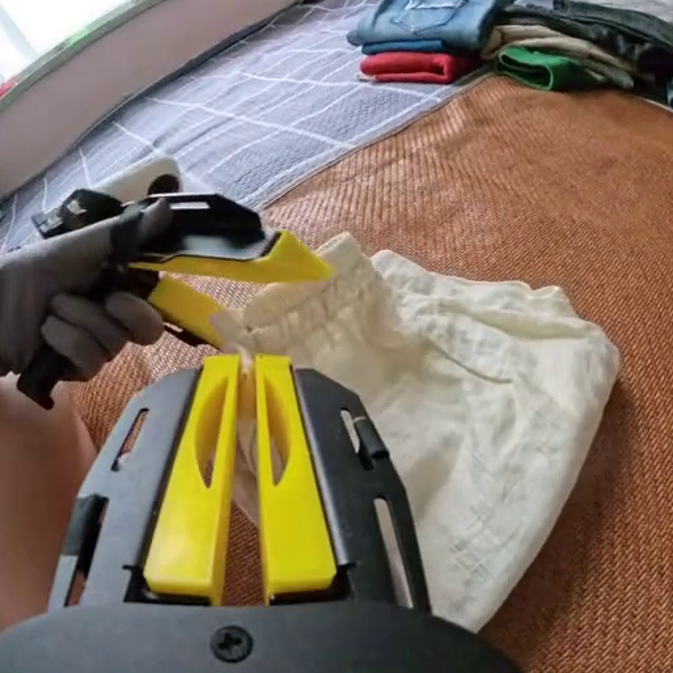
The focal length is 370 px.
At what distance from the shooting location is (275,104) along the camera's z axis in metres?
0.689

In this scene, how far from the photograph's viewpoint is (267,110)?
67.1 centimetres

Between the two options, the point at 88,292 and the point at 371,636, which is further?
the point at 88,292

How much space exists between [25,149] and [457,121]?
1.616 meters

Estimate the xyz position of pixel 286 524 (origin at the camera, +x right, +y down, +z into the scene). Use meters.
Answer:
(-0.009, 0.037, 0.066)

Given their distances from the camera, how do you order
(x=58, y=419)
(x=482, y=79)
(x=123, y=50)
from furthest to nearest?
(x=123, y=50), (x=482, y=79), (x=58, y=419)

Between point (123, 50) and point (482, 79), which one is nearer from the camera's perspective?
point (482, 79)

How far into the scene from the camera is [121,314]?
0.538 feet

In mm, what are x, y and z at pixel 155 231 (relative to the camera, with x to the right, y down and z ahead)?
(-84, -52, 155)

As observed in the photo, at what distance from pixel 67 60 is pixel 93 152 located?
55.6 cm

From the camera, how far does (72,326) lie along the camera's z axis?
0.505ft

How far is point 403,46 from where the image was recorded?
551 millimetres

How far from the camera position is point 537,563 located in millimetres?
156

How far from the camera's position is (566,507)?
17.0cm

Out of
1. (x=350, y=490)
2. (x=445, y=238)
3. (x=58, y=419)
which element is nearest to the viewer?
(x=350, y=490)

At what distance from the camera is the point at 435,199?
14.14 inches

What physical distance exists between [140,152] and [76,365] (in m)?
0.834

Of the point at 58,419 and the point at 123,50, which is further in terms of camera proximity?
the point at 123,50

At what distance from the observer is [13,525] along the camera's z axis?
14.4 centimetres

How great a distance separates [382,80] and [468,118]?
9.66 inches

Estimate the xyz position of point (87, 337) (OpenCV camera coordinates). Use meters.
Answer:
(-0.126, -0.001, 0.158)

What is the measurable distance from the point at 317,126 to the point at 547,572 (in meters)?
0.626

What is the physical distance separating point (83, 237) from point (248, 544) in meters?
0.197
